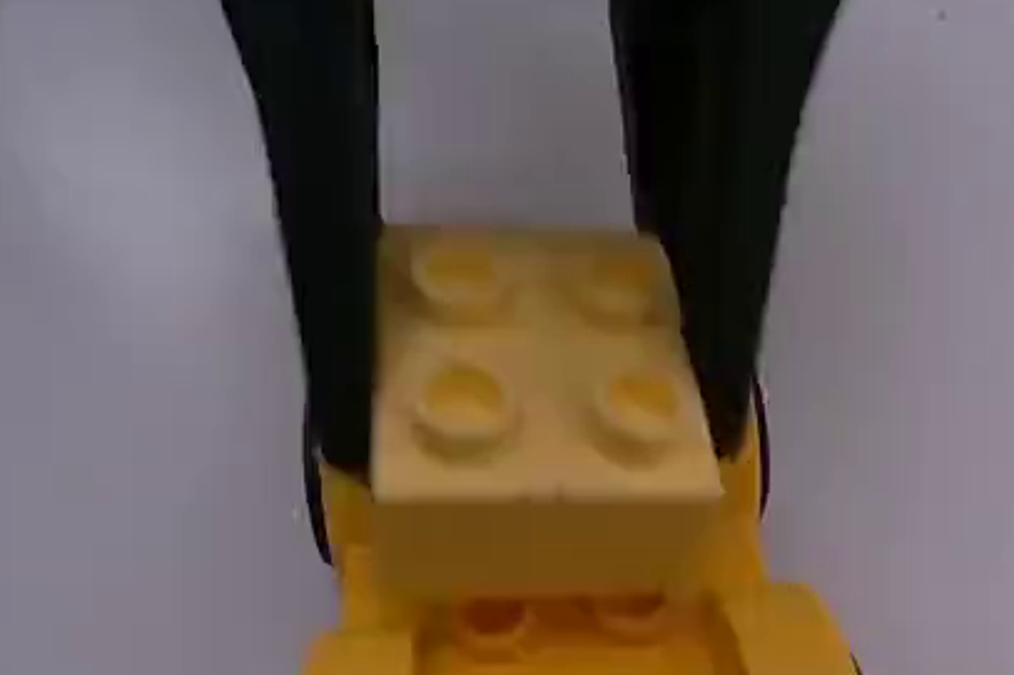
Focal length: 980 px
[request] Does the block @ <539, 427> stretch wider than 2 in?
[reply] No.
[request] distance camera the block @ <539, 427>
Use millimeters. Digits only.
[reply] 93
